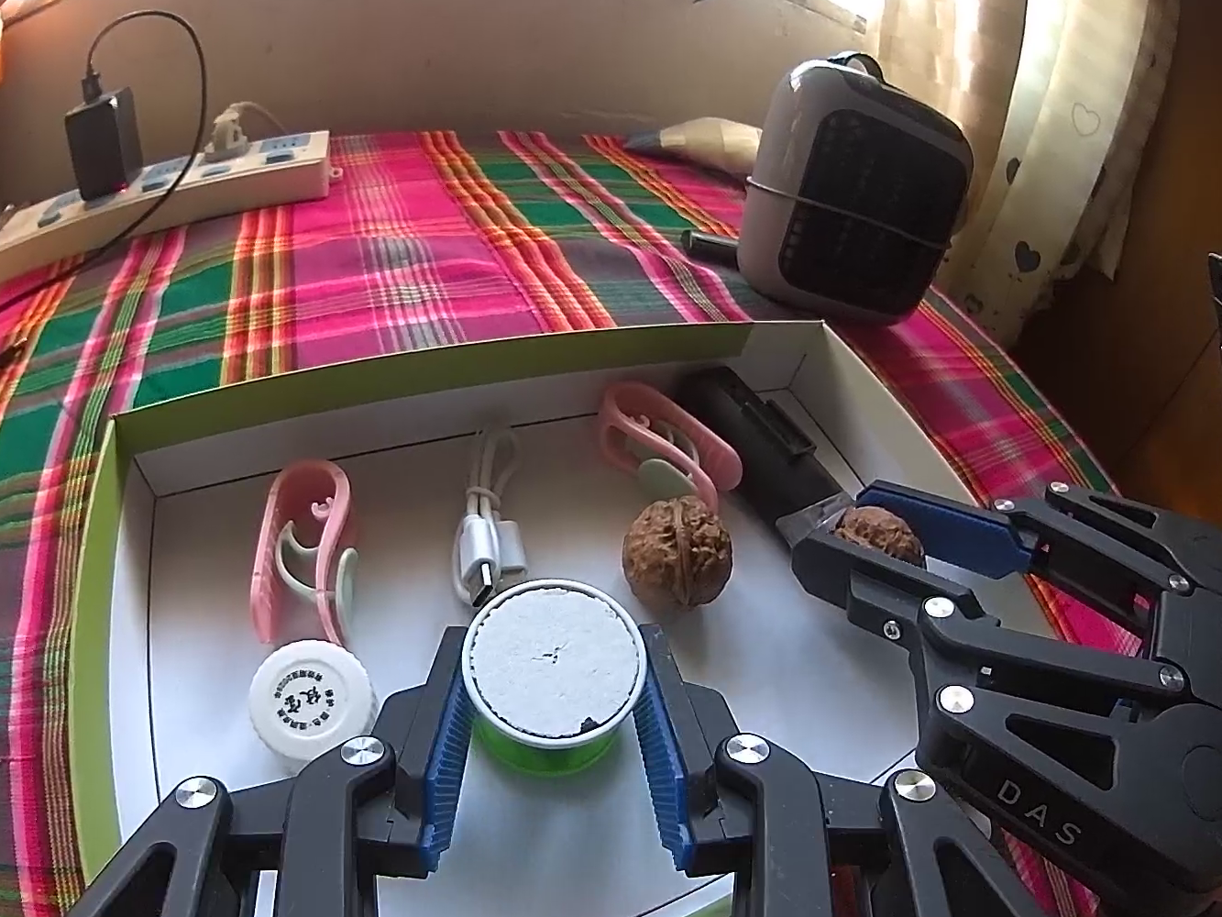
### If the green spool is dragged toward the white cap at pixel x=313, y=705, which side of the green spool trails, left or right?
a: left b: right
b: right

### For the white cap at pixel x=313, y=705 to have a larger x coordinate than the green spool, which way must the x-axis increase across the image: left or right?
a: left b: right
a: left

### If you faced the camera, which of your ears, right or left, would be farther from the white box at pixel x=809, y=352?
a: right b: left
a: right

